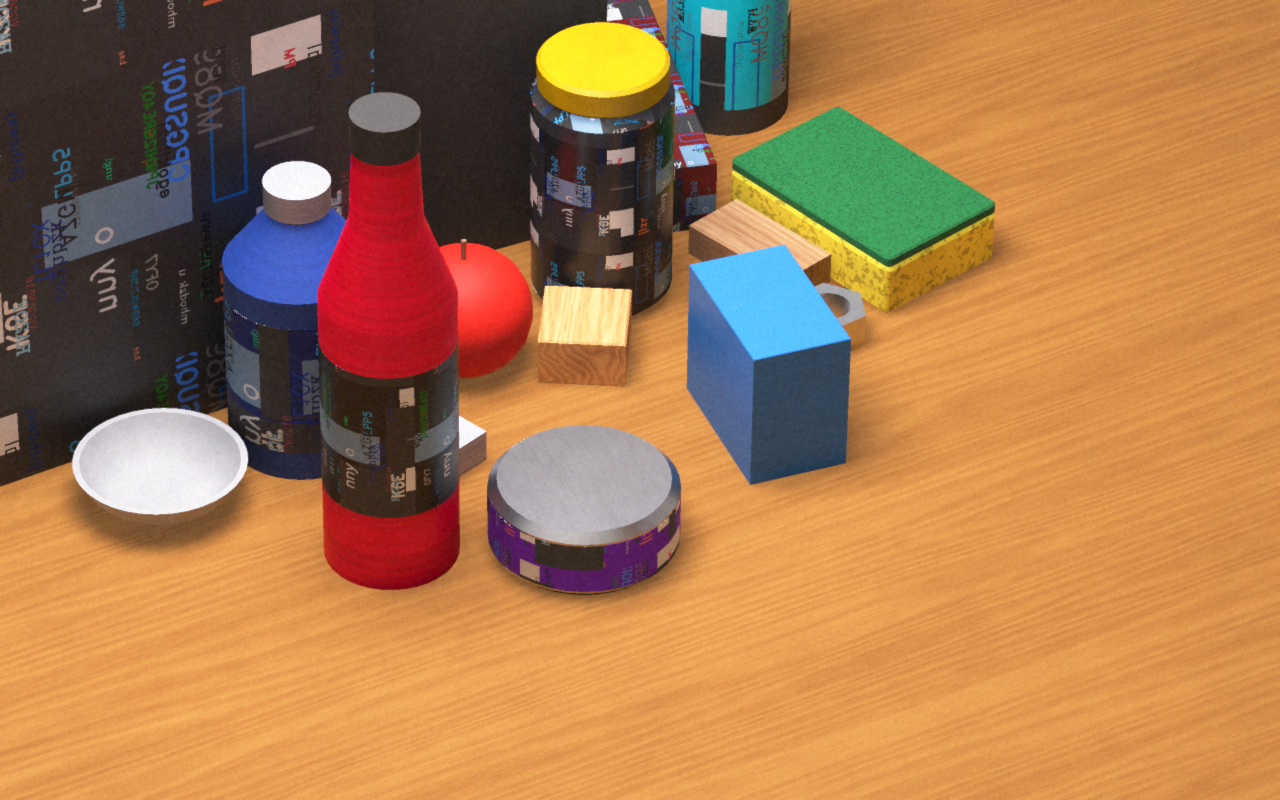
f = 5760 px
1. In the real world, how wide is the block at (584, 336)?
0.04 metres
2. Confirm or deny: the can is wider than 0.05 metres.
yep
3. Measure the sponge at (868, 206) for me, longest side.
0.12 metres
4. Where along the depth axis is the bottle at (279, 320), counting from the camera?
2.53 metres
